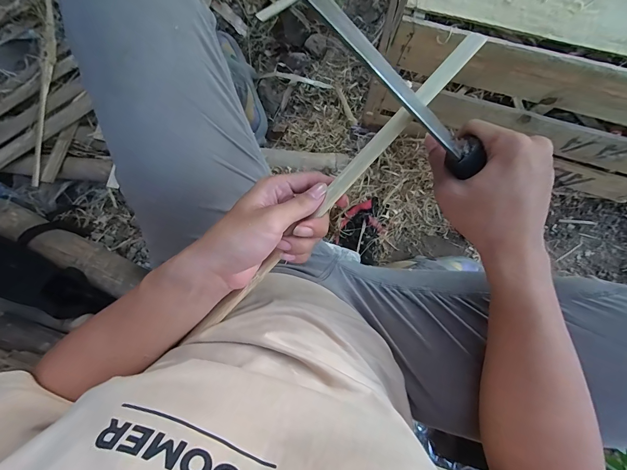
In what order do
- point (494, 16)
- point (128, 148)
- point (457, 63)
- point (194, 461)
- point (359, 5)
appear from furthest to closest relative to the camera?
point (359, 5) > point (494, 16) > point (128, 148) > point (457, 63) > point (194, 461)

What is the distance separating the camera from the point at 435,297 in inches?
15.24

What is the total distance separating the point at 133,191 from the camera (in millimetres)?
350

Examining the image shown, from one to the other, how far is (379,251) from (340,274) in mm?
289

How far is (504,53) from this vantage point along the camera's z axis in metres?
0.411

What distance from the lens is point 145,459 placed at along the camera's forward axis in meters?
0.174

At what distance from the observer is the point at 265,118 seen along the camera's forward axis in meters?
0.762

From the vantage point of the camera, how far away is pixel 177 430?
192 millimetres

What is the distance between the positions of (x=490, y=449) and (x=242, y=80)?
66.8 cm

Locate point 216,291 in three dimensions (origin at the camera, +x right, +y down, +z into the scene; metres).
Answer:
(-0.086, 0.050, 0.283)

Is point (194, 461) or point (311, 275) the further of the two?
point (311, 275)

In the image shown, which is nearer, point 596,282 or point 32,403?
point 32,403

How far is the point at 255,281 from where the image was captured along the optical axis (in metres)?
0.296

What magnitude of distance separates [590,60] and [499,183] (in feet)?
1.009

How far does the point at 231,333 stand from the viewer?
297mm

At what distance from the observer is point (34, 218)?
64.1cm

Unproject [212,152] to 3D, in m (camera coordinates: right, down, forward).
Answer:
(-0.111, -0.090, 0.352)

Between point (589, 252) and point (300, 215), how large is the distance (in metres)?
0.786

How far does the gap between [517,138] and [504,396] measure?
21.7 centimetres

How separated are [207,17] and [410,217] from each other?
520mm

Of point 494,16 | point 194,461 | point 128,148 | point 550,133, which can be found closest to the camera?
point 194,461

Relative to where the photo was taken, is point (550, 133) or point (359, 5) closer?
point (550, 133)

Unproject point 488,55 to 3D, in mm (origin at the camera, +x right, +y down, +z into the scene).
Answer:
(227, -234, 419)
